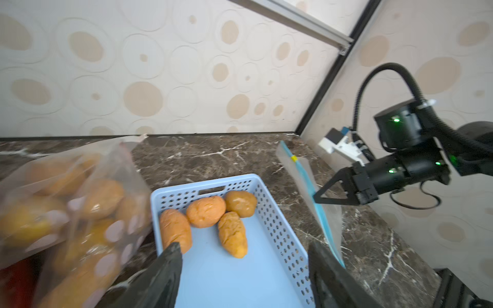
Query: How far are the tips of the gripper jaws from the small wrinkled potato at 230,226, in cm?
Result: Around 28.5cm, I'd say.
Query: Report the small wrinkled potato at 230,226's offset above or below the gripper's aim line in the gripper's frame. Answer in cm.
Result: For the arm to point straight at the small wrinkled potato at 230,226, its up/down shift in gripper coordinates is 20.4cm down.
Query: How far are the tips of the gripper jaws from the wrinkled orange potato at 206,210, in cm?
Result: Around 28.6cm, I'd say.
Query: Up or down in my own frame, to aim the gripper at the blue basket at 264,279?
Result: In the end effector's frame, the vertical direction toward the blue basket at 264,279 is down.
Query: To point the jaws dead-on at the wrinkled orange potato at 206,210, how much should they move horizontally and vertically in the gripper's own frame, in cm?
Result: It's 8.0cm to the left and 17.5cm down in the gripper's frame.
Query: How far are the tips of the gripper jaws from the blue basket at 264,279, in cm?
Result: Around 32.9cm, I'd say.
